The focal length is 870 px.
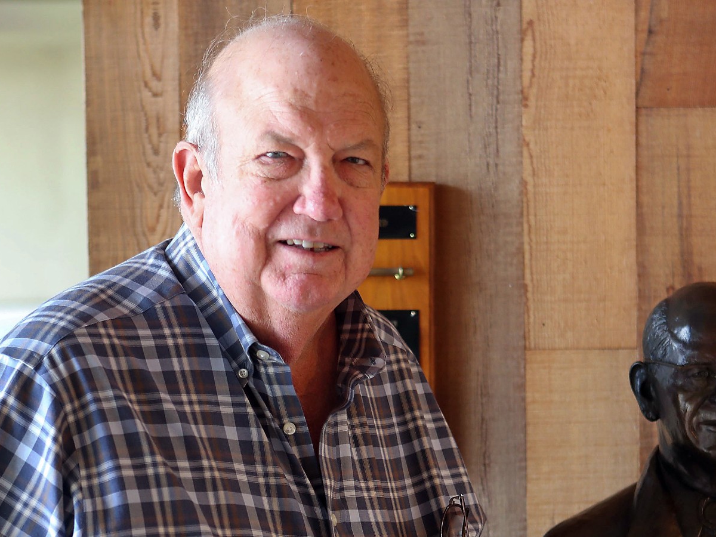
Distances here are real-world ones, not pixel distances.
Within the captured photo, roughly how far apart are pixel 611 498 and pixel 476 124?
0.72 metres

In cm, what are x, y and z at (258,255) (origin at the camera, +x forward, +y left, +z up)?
(95, 11, 1)

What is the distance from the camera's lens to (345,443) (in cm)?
102

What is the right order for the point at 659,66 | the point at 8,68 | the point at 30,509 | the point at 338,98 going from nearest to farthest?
the point at 30,509 < the point at 338,98 < the point at 659,66 < the point at 8,68

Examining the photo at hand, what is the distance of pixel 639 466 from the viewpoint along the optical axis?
5.36 ft

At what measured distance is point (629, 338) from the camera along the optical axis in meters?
1.62

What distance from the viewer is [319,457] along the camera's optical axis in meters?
0.98

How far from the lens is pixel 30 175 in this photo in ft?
12.7

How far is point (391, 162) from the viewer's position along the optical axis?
5.37ft

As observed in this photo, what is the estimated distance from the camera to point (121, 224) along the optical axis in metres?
1.67

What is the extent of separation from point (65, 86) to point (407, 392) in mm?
3150

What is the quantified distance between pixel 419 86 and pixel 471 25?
5.9 inches

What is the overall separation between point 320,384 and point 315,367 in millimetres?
23

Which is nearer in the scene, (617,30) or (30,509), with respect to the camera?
(30,509)

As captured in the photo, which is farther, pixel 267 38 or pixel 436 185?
pixel 436 185

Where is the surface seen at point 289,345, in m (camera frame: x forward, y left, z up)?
(1.02, 0.08, -0.09)

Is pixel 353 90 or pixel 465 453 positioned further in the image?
pixel 465 453

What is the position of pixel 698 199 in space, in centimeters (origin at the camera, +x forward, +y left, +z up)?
(161, -64, 13)

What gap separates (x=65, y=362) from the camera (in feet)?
2.80

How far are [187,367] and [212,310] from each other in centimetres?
8

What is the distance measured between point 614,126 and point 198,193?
3.01ft

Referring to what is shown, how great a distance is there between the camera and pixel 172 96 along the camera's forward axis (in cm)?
165

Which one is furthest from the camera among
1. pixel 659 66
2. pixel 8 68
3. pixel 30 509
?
pixel 8 68
